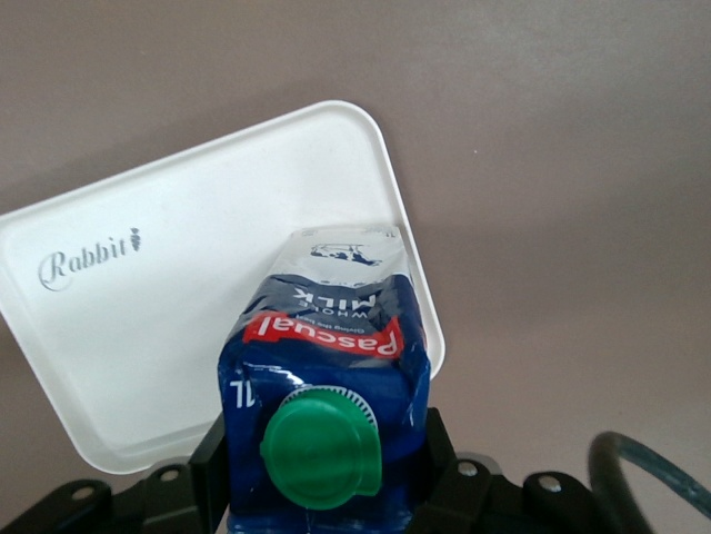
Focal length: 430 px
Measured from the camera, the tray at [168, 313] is 325 millimetres away.
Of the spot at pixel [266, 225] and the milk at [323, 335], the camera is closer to the milk at [323, 335].
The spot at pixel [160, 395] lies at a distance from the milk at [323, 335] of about 255 millimetres.
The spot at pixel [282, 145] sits 296 millimetres from the camera.
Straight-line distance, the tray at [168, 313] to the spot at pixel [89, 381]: 90 millimetres.
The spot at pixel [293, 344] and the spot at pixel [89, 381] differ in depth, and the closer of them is the spot at pixel [293, 344].
